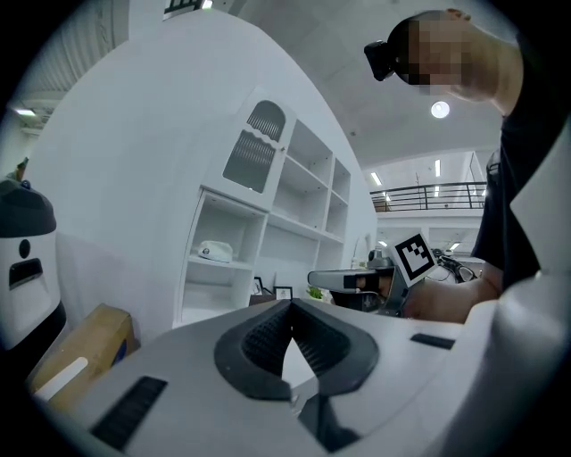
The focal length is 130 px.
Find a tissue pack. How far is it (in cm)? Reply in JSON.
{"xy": [214, 251], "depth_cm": 46.8}
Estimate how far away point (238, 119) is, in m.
0.469
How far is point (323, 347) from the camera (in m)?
0.066
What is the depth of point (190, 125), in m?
0.484
